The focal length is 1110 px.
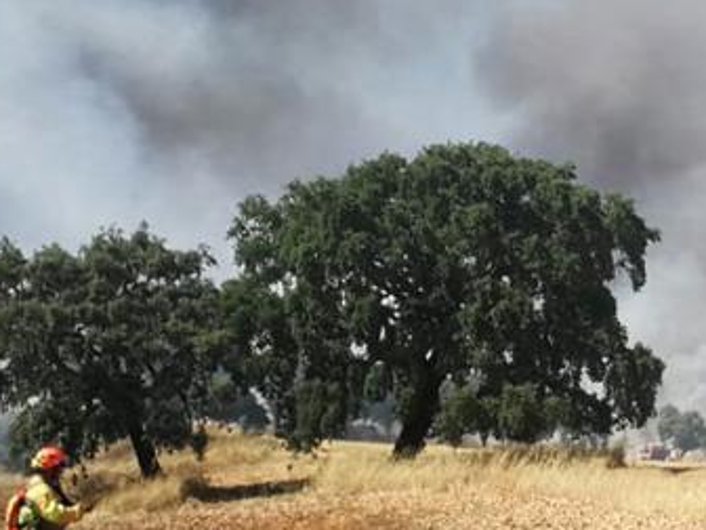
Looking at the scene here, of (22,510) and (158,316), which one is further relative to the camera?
(158,316)

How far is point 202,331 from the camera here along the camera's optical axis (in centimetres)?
3328

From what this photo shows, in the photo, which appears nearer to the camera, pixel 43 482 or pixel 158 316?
pixel 43 482

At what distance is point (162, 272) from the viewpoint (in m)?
34.7

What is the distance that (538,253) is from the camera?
33.6 m

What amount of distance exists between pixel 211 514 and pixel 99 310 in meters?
9.80

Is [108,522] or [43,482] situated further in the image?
[108,522]

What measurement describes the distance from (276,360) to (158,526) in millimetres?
12184

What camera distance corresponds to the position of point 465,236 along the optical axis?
33.7 m

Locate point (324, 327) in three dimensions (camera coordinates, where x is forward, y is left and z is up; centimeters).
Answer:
(3476, 86, -193)

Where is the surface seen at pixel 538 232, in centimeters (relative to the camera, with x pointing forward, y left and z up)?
(3510, -596, 104)

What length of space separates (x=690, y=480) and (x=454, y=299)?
10.3 metres

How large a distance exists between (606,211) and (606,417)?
22.2ft

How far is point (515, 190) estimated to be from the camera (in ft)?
117

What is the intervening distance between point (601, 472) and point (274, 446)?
1979cm

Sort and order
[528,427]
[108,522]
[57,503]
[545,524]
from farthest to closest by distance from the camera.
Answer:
[528,427] → [108,522] → [545,524] → [57,503]

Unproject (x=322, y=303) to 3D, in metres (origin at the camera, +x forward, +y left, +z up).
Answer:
(34.16, 0.91, -1.19)

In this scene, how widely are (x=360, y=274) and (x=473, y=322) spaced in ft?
12.8

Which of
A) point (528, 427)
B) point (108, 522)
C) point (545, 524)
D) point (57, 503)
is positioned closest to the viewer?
point (57, 503)

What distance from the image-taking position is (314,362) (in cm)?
3479

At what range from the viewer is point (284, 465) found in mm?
36589

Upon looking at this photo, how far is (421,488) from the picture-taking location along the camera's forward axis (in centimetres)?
2456

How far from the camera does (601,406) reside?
3548 cm
